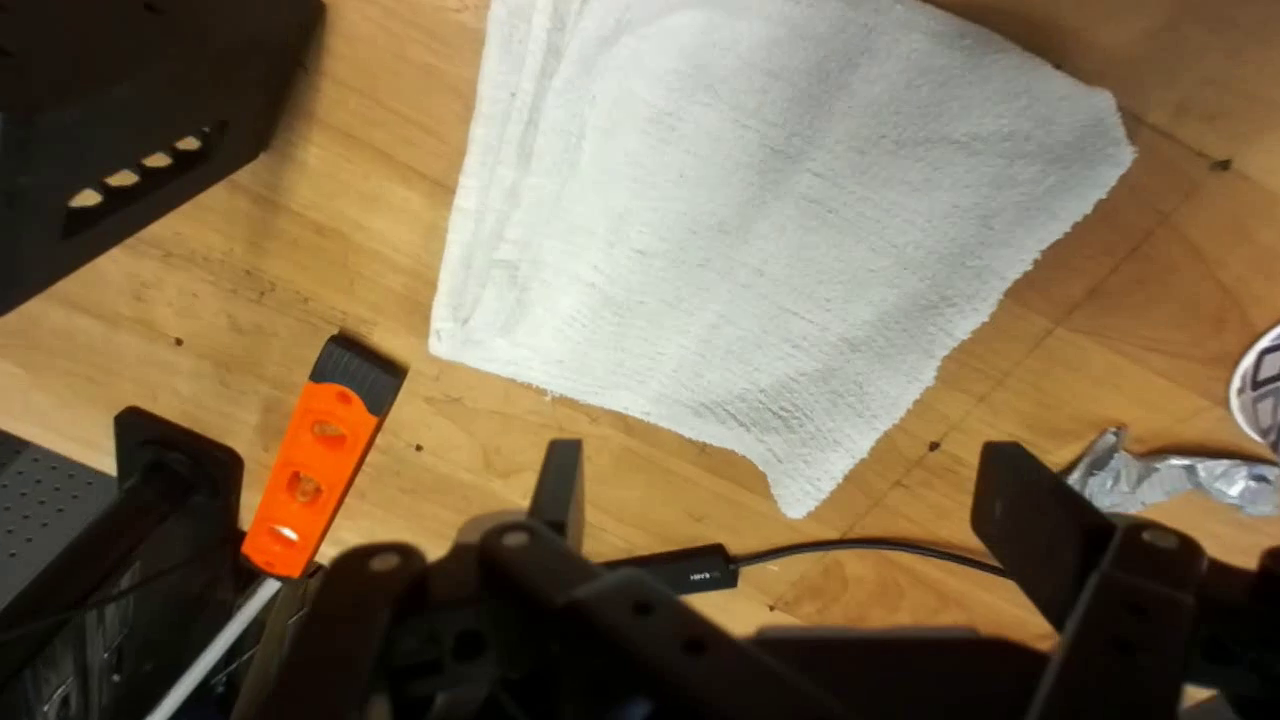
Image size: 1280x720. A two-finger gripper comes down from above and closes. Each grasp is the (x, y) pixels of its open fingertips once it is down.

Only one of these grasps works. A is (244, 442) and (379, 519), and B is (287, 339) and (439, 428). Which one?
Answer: A

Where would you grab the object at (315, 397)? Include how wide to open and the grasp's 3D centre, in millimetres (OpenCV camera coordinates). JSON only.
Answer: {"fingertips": [[266, 441], [367, 496]], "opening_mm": 65, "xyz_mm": [-189, 61, 427]}

